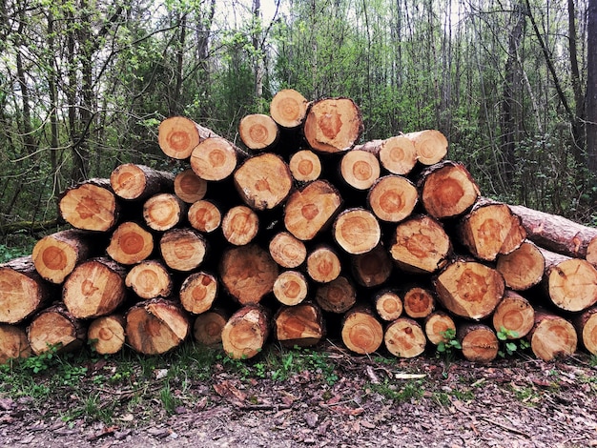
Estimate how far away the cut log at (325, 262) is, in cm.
292.6
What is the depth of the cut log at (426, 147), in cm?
305.7
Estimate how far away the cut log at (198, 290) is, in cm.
299.6
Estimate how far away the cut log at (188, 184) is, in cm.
315.6
